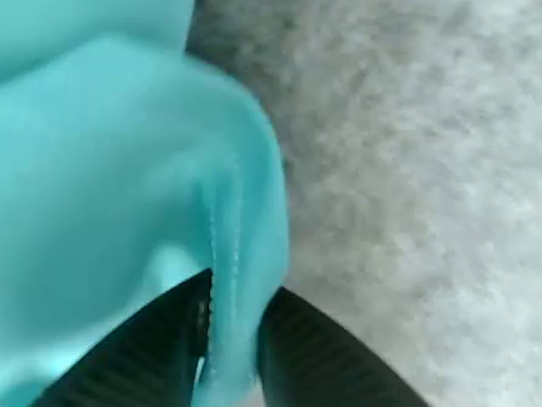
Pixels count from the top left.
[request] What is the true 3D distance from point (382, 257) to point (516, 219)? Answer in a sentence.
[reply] It comes to 0.036 m.
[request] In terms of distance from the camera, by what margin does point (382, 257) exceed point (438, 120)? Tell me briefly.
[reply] Estimated 0.028 m.
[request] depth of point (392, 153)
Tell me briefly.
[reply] Roughly 0.127 m.
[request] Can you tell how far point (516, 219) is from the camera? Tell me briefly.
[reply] Maybe 0.144 m.
